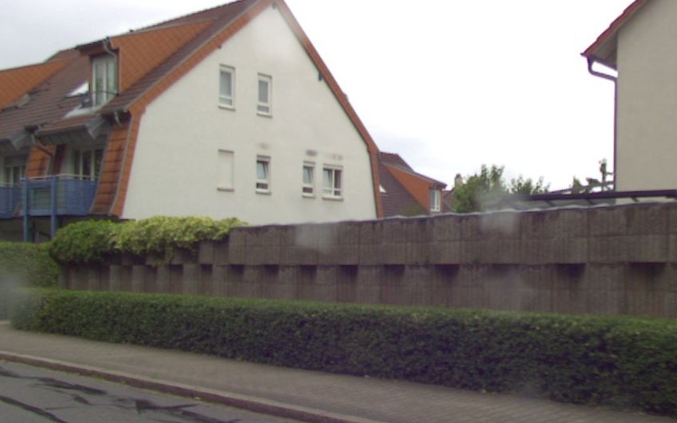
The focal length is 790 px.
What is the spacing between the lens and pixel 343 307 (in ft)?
34.4

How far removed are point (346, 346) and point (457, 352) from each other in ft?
5.97

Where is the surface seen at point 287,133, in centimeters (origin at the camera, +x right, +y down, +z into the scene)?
(-186, -285, 3017)

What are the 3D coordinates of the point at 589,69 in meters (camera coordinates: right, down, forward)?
(4.94, -2.70, 15.43)

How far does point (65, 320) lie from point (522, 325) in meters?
10.8

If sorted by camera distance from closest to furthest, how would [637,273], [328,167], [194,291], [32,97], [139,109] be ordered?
[637,273], [194,291], [139,109], [328,167], [32,97]

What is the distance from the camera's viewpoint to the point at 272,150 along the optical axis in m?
29.5

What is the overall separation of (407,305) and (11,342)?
8812mm

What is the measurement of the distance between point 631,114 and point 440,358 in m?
7.90

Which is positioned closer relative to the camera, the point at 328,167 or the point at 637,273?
the point at 637,273

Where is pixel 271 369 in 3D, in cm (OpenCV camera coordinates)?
(-92, 214, 1108)

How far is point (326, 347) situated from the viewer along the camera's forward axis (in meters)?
10.5

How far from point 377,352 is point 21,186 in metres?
19.9

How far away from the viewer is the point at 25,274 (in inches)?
852

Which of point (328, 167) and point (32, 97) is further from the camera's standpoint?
point (32, 97)

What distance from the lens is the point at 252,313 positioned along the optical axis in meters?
11.7

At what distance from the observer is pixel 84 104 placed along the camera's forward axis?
2709 cm

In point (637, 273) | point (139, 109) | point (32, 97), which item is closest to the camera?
point (637, 273)

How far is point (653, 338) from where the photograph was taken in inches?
288

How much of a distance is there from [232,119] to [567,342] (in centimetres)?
2152

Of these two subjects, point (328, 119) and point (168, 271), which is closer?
point (168, 271)

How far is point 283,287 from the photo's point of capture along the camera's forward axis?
42.1 feet

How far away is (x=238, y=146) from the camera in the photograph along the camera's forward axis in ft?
93.0
